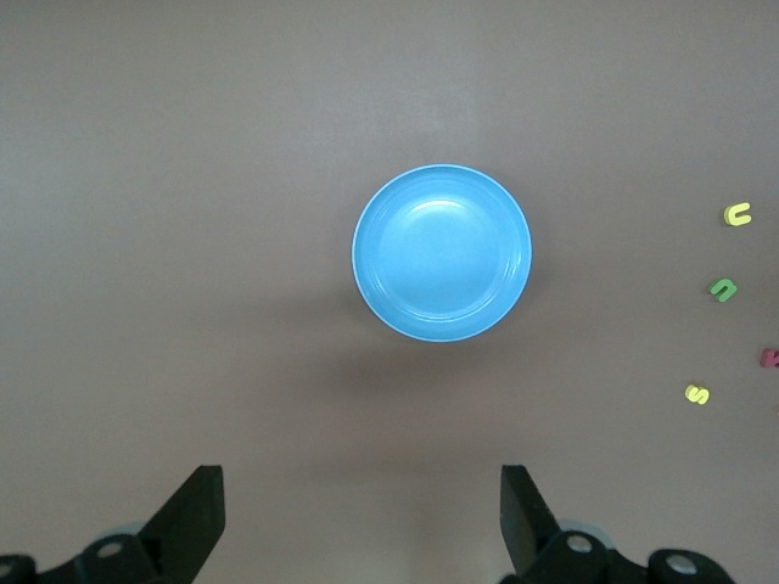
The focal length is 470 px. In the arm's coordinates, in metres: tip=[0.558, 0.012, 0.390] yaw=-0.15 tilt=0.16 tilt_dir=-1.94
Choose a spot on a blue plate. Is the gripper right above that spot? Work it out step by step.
Blue plate: at (442, 250)
Spot straight below the gripper: (395, 270)
Offset right in the image ≈ 0.053 m
Offset up in the image ≈ 0.022 m
Image right, in the arm's axes = (cos(yaw), sin(yaw)) = (cos(-0.15), sin(-0.15)) = (0.989, -0.149)
Image up, in the arm's axes = (-sin(yaw), cos(yaw)) = (0.149, 0.989)
Move = offset right × image right + offset up × image up = 0.053 × (0.989, -0.149) + 0.022 × (0.149, 0.989) = (0.056, 0.014) m
New position = tip + move = (0.558, 0.012) + (0.056, 0.014) = (0.614, 0.026) m
Length of the move = √(0.056² + 0.014²) = 0.058 m
Lined up (within 0.02 m)? 0.058 ≥ 0.02, so no
